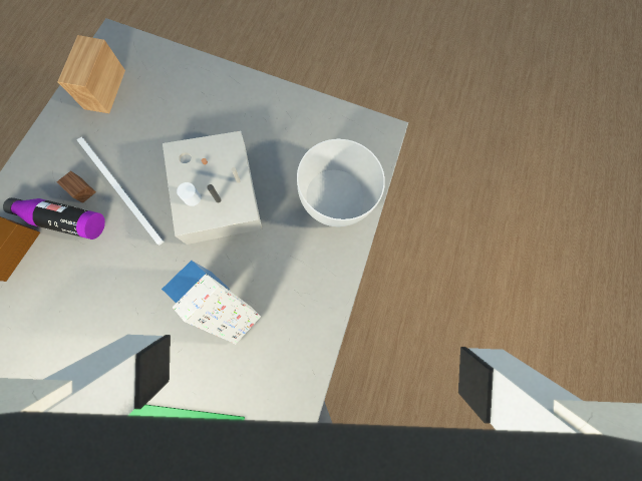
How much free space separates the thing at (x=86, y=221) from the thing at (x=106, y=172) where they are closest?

4.4 cm

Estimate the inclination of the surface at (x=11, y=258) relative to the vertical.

0 deg

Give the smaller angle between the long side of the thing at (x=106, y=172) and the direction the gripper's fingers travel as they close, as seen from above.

47 deg

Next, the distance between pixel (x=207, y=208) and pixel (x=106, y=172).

24.0 cm

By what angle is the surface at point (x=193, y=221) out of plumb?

90 deg

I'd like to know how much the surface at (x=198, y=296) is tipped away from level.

22 deg

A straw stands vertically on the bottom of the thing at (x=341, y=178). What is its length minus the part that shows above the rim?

8.6 cm

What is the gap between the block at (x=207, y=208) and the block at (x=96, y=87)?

17.6 cm

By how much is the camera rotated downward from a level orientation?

75 deg

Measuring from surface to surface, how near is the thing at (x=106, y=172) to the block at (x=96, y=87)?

6.7 cm

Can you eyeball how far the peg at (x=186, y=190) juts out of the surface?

3.4 cm

